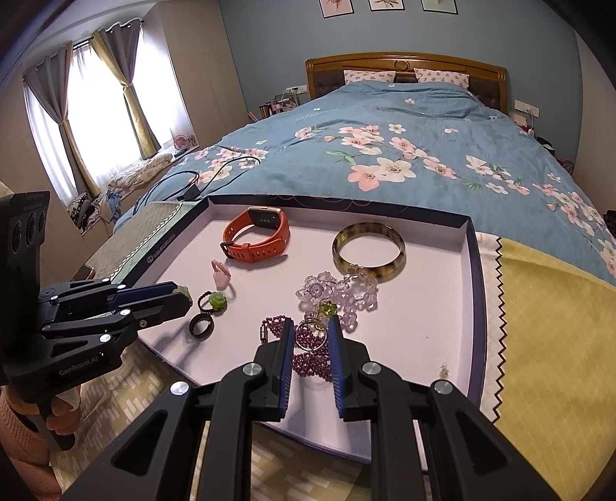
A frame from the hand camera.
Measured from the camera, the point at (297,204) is 0.23 m away.
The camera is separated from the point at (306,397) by 0.12 m.
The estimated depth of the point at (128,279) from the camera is 0.19 m.
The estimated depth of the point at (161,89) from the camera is 1.59 m.
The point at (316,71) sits 1.64 m from the camera.
